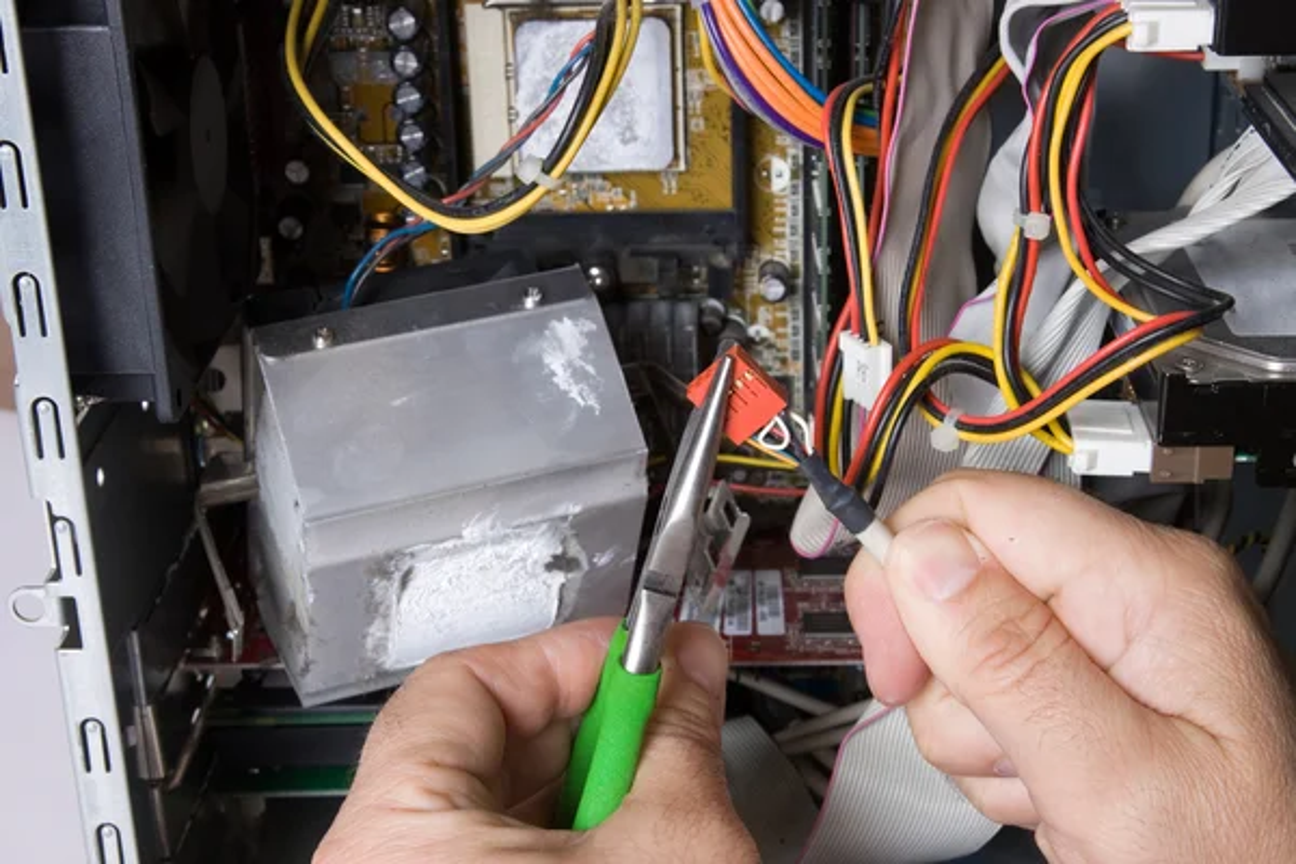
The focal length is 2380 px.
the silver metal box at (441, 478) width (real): 10.0 cm
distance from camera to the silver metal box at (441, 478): 58.7 cm
